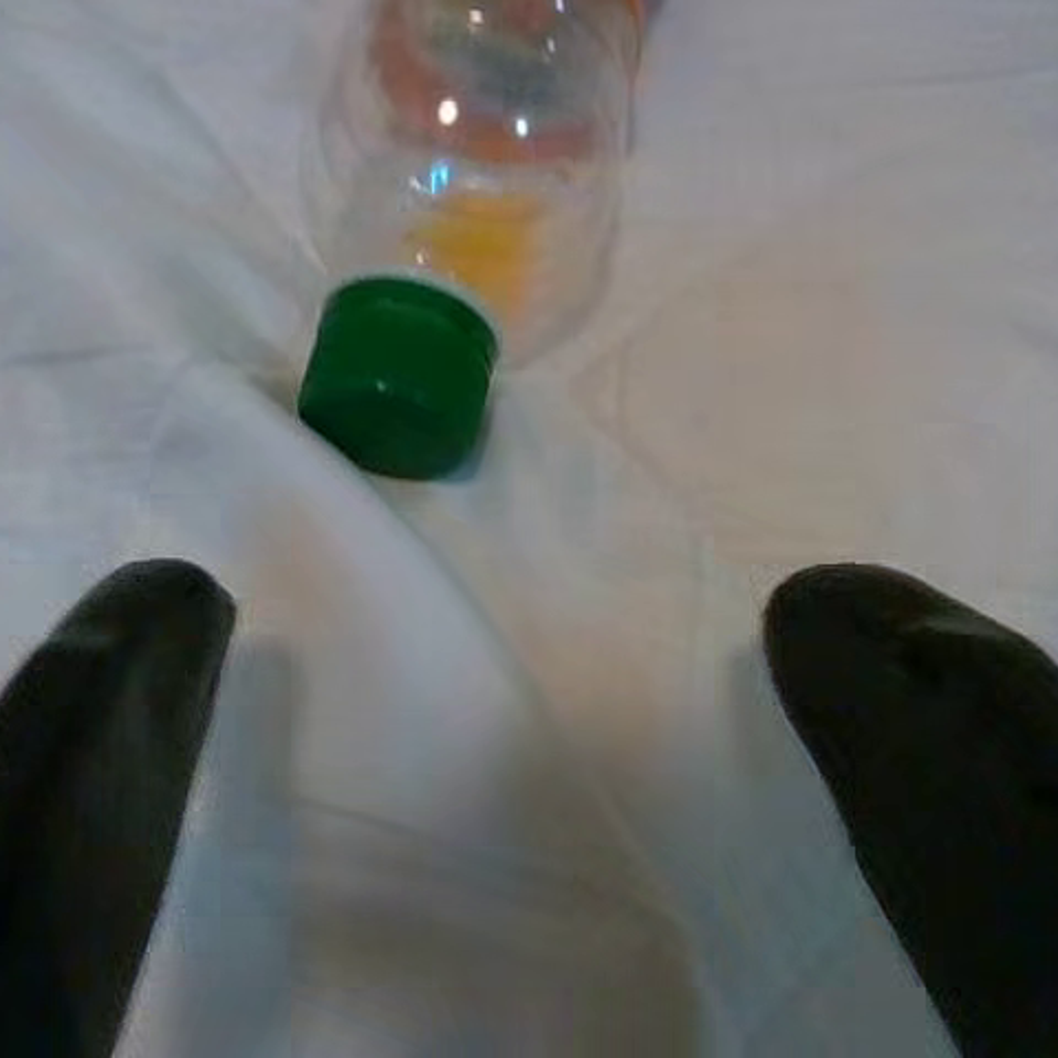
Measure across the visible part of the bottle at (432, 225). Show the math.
Physical size ≈ 6.0 cm
Endpoints: (309, 207), (605, 251)
Apparent size = √((605 − 309)² + (251 − 207)²) = 299 px
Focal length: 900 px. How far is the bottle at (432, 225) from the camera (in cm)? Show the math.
Depth = focal length × physical size ÷ apparent size = 900 × 6.0 ÷ 299 = 18.1 cm
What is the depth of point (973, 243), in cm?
17.0
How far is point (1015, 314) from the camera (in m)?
0.162
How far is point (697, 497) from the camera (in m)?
0.147
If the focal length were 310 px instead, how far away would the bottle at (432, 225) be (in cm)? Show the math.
Depth = focal length × physical size ÷ apparent size = 310 × 6.0 ÷ 299 = 6.2 cm
